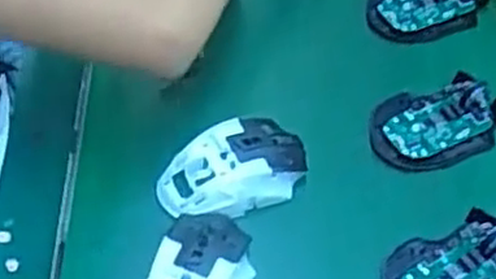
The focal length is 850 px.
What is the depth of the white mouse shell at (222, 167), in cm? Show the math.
Edges: (155, 195), (304, 147)
Actual size ≈ 11.6 cm
Apparent size = √((304 − 155)² + (195 − 147)²) = 157 px
Depth = focal length × actual size ÷ apparent size = 850 × 11.6 ÷ 157 = 62.8 cm
